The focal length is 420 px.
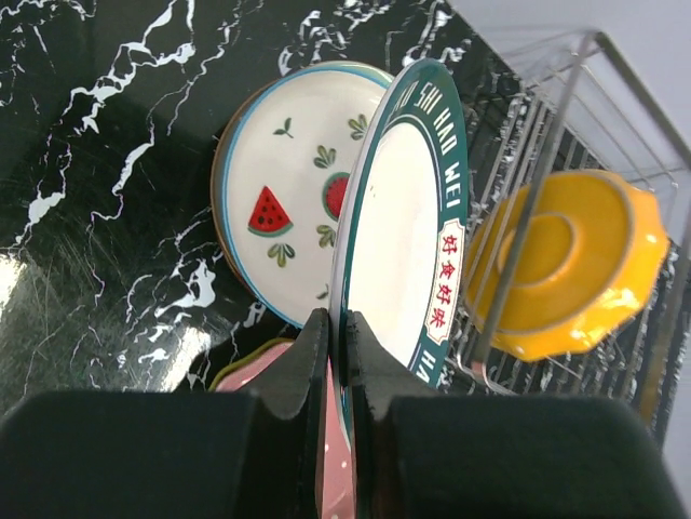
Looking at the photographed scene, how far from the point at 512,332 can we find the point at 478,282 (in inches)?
2.69

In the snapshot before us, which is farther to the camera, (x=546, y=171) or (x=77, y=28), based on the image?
(x=546, y=171)

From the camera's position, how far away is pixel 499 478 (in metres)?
0.032

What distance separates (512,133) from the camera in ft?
1.781

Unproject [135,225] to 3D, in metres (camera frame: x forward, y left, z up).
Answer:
(0.326, 0.165, 0.030)

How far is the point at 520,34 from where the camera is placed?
0.489 m

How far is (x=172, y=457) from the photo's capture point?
3.3 centimetres

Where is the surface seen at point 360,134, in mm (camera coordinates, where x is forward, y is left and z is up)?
(344, -11, 105)

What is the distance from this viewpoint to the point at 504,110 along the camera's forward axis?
53.5cm

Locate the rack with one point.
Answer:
(561, 141)

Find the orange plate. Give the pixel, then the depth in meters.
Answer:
[561, 265], 0.356 meters

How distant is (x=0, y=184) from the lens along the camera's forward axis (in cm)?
28.4

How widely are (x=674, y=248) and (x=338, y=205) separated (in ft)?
2.459

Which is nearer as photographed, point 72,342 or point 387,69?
point 72,342

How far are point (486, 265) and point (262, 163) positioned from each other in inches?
9.60

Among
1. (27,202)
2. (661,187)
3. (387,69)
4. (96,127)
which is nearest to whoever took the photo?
(27,202)

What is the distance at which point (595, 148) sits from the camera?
61.5 centimetres

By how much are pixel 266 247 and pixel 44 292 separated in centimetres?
16.1

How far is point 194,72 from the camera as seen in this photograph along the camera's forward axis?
0.347 m
